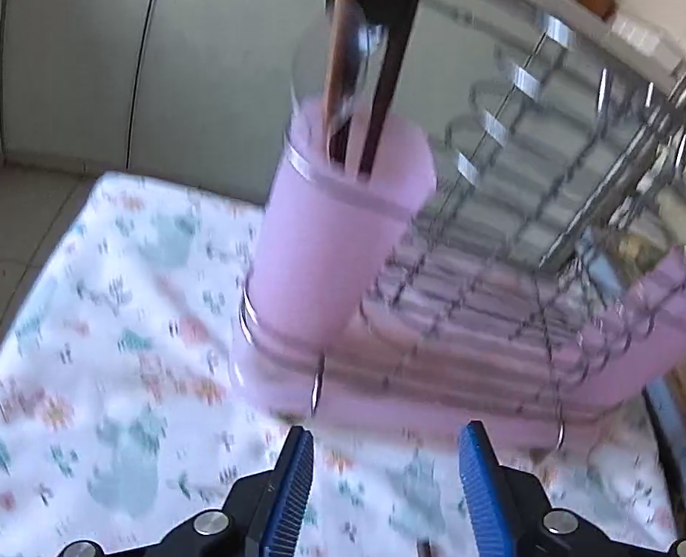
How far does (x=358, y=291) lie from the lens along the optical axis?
0.672 ft

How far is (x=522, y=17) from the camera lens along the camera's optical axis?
77.8 cm

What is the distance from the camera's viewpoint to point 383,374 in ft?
0.837

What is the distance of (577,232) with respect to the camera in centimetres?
59.9

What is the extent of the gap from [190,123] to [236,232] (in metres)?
0.720

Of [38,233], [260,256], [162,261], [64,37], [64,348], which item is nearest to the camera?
[260,256]

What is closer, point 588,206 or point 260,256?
point 260,256

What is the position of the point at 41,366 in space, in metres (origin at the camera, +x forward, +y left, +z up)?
(0.218, 0.175, -0.046)

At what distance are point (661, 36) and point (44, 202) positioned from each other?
58.31 inches

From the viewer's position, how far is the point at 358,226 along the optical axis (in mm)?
170

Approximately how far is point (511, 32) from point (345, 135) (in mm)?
854

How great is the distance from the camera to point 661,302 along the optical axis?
21.2cm

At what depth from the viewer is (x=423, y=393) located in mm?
258

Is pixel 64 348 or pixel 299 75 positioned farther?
pixel 299 75

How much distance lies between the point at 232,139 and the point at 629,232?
0.814m

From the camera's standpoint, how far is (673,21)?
829 mm

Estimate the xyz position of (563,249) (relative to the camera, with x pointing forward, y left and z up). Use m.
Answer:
(0.628, -0.327, 0.048)

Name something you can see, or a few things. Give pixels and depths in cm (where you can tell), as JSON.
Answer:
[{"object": "pink utensil cup", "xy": [341, 231], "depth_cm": 17.2}, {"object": "wire dish rack", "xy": [571, 187]}, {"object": "floral cloth", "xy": [103, 394], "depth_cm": 22.7}]
